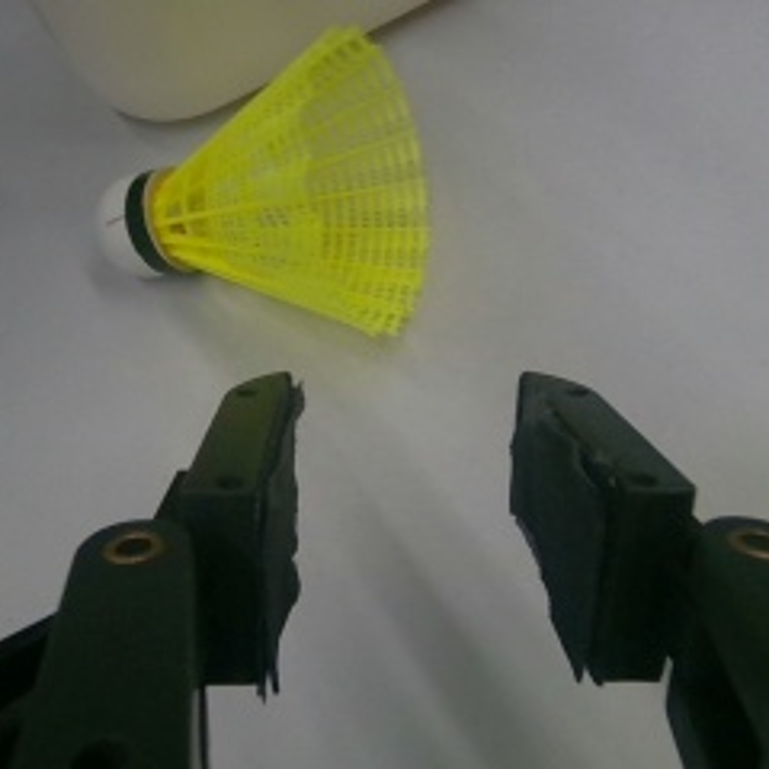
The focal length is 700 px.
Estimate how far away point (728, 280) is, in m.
0.162
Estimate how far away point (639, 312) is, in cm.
16.1
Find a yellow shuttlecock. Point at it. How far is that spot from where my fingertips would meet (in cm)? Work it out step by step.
Where the fingertips would meet: pixel (402, 438), depth ≈ 11.2 cm
Yellow shuttlecock: pixel (289, 213), depth ≈ 16.6 cm
Ahead = object depth − fingertip depth = 16.6 − 11.2 = 5.4 cm
Right of the fingertips ≈ -2.3 cm
Down from the fingertips ≈ -5.0 cm
Total distance = √(ahead² + right² + down²) = √(5.4² + (-2.3)² + (-5.0)²) = 7.7 cm
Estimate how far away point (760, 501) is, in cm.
13.5
